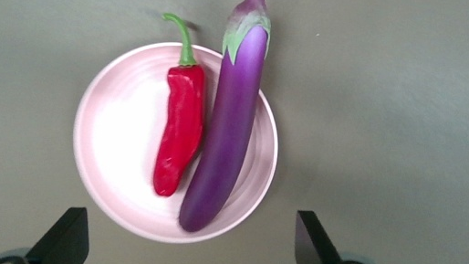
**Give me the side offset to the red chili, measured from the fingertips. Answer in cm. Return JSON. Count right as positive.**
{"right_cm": -1.5}

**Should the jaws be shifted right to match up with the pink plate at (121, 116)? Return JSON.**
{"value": false}

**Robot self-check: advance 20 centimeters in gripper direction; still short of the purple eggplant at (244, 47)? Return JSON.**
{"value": false}

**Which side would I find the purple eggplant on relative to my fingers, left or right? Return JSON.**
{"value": "right"}

